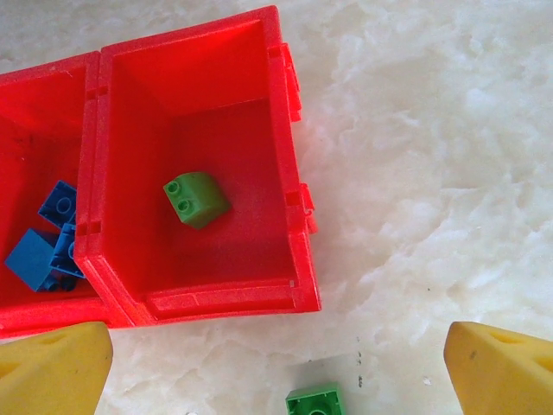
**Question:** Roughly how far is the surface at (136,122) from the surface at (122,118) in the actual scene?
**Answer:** 0.7 inches

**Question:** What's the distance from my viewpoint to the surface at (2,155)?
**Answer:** 10.4 inches

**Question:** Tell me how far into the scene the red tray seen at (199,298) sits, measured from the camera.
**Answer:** 8.1 inches

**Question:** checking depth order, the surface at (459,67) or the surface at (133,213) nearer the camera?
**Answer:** The surface at (133,213)

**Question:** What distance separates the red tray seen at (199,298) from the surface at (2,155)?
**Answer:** 8.0 inches

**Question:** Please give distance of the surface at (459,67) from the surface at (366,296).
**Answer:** 7.2 inches

